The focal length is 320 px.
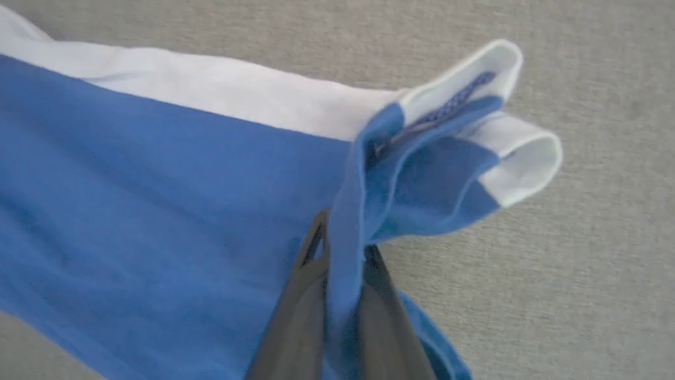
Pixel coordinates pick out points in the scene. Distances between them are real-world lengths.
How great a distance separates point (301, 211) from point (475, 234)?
0.077 m

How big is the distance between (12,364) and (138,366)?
0.276 ft

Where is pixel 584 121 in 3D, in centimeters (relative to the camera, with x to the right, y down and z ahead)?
(10.6, -2.9, 13.8)

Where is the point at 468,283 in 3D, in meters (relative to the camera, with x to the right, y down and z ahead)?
(0.058, 0.042, 0.144)

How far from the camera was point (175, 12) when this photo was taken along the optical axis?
0.145m

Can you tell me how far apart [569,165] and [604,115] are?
0.085ft

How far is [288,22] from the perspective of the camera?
14.2cm

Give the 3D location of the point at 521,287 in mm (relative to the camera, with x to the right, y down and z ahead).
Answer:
(82, 43, 143)

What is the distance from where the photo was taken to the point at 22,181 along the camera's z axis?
0.141m

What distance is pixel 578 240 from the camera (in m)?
0.142

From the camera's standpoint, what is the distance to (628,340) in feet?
0.465

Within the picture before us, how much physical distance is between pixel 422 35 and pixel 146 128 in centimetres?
12.8

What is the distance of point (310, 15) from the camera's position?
5.59 inches

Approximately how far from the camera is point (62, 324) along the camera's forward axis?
0.148 meters

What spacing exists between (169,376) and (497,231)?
6.46 inches

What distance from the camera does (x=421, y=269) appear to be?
0.145 metres

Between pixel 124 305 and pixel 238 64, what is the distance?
0.395ft

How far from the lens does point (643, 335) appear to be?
141 millimetres
